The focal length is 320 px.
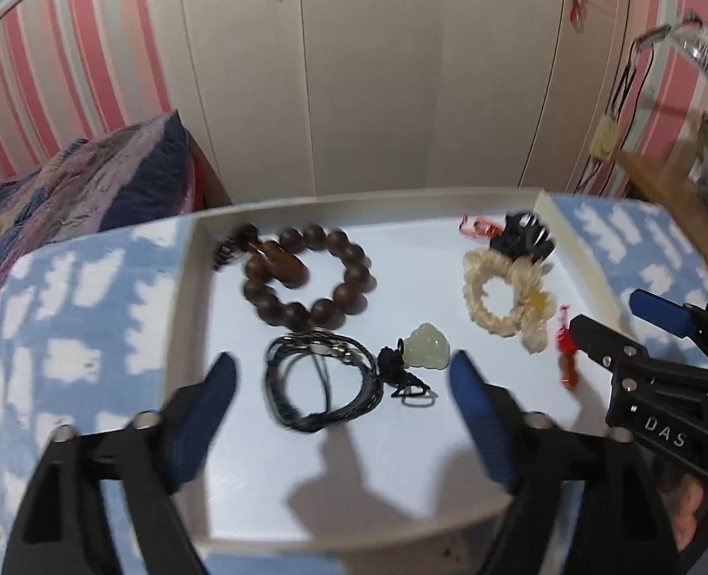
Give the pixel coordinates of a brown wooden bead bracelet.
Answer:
[307, 274]

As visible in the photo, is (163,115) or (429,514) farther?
(163,115)

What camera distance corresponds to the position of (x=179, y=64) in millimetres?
635

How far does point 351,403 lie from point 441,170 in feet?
3.477

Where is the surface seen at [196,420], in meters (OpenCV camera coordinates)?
(-0.044, 0.038, 0.077)

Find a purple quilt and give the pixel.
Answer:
(55, 191)

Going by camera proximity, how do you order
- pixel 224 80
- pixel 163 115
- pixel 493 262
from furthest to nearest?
pixel 163 115 → pixel 224 80 → pixel 493 262

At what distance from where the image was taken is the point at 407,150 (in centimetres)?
99.4

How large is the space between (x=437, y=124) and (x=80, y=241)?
39.50 inches

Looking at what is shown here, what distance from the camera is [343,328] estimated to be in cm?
22.1

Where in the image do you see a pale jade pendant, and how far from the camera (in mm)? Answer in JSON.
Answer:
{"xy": [425, 354], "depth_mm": 201}

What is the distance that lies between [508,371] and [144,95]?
175.5 centimetres

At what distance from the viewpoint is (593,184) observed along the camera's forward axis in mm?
933

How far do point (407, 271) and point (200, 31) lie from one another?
2.844 feet

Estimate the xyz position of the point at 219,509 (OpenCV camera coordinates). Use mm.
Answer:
(-77, 133, 144)

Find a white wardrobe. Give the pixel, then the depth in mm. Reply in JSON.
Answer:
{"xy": [368, 72], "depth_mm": 763}

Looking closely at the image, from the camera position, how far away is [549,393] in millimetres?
191

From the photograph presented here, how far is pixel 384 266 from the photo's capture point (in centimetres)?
25.4

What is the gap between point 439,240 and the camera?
272 millimetres

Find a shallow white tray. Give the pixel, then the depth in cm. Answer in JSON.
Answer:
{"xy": [185, 305], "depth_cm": 20.3}

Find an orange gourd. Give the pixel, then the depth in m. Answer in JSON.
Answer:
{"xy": [566, 357], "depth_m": 0.198}

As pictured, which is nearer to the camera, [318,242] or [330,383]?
[330,383]

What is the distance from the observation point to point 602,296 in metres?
0.212
